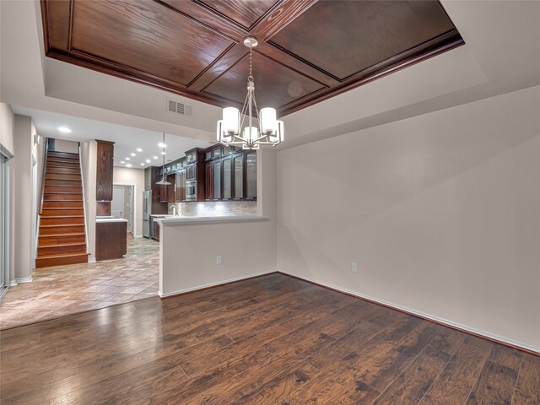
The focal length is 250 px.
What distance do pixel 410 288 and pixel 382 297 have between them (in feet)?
1.30

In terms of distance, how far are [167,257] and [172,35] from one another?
8.63ft

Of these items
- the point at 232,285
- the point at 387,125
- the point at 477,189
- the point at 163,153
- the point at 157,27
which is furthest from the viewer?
the point at 163,153

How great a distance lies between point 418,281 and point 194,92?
11.8 feet

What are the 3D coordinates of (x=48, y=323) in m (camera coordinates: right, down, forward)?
(-2.38, 1.30, 2.72)

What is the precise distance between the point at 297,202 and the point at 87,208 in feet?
16.4

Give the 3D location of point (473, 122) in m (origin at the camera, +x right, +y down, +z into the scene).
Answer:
(2.06, -0.81, 2.56)

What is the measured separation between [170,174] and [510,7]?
334 inches

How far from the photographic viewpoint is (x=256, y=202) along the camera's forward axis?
520 cm

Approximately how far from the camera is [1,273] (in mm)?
3607

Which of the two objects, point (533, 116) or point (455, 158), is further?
point (455, 158)

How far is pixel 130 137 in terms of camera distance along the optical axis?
5.72 meters

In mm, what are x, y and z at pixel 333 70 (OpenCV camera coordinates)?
(694, -1439, 2768)

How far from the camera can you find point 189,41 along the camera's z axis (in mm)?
2285

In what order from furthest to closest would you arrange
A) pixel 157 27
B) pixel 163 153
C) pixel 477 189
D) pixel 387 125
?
pixel 163 153
pixel 387 125
pixel 477 189
pixel 157 27

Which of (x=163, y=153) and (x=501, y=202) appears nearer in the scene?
(x=501, y=202)

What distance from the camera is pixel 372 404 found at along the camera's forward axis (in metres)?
1.67

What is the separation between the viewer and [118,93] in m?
2.84

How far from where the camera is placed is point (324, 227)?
156 inches

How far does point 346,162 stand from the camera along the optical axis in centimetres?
367

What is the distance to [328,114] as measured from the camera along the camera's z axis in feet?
11.2

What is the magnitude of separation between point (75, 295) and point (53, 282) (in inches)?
40.4

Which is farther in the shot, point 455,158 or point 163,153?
point 163,153
